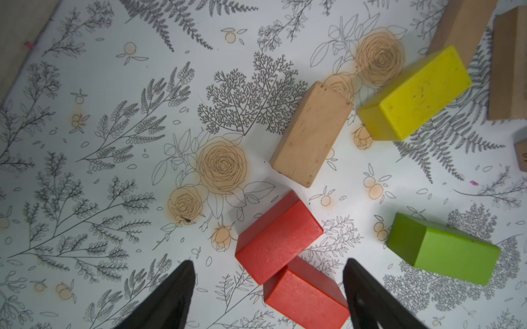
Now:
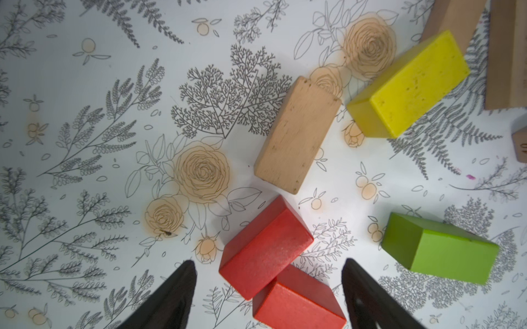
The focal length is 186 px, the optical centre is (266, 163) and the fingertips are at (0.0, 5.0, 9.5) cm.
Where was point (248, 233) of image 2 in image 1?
[262, 223]
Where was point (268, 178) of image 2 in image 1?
[284, 171]
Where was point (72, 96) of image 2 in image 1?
[112, 91]
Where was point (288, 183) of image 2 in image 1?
[302, 176]
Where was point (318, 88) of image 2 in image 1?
[333, 92]
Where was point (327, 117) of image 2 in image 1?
[340, 119]
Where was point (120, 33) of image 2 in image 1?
[158, 38]
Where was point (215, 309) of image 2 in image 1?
[226, 296]
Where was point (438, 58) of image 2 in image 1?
[442, 70]
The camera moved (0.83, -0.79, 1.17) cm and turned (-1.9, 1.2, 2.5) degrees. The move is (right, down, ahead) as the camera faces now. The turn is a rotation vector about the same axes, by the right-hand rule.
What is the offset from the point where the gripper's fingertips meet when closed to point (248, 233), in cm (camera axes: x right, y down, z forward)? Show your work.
Same point in image 1: (262, 223)
Lens distortion: small
With the camera's turn undone = (262, 223) rotated by (1.9, -1.2, -2.5) degrees = (261, 216)
Parallax in y = 216 - 233 = -17 px
Pixels from centre = 216 - 163 = 53 px
Depth = (focal length × move down - pixels from centre × move ahead) / parallax = (186 × (-0.79) - 53 × 1.17) / (-17) = (-146.94 - 62.01) / (-17) = -208.95 / (-17) = 12.3 cm
Right of the camera ≈ -1.2 cm
Down from the camera ≈ 4.4 cm
From the fingertips = (right, down, depth) - fingertips = (-1.2, 4.4, 12.3) - (0.0, 5.0, 9.5) = (-1.2, -0.6, 2.8) cm
Between the fingers? no
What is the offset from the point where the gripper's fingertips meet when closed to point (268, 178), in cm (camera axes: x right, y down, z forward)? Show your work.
Same point in image 1: (284, 171)
Lens distortion: small
With the camera's turn undone = (284, 171) rotated by (1.9, -1.2, -2.5) degrees = (280, 164)
Parallax in y = 164 - 178 = -14 px
Pixels from centre = 164 - 163 = 1 px
Depth = (focal length × move down - pixels from centre × move ahead) / parallax = (186 × (-0.79) - 1 × 1.17) / (-14) = (-146.94 - 1.17) / (-14) = -148.11 / (-14) = 10.6 cm
Right of the camera = (x - centre x) × depth / focal length = (268 - 266) × 10.6 / 186 = 0.1 cm
Down from the camera = (y - centre y) × depth / focal length = (178 - 163) × 10.6 / 186 = 0.9 cm
From the fingertips = (right, down, depth) - fingertips = (0.1, 0.9, 10.6) - (0.0, 5.0, 9.5) = (0.1, -4.1, 1.1) cm
Between the fingers? no
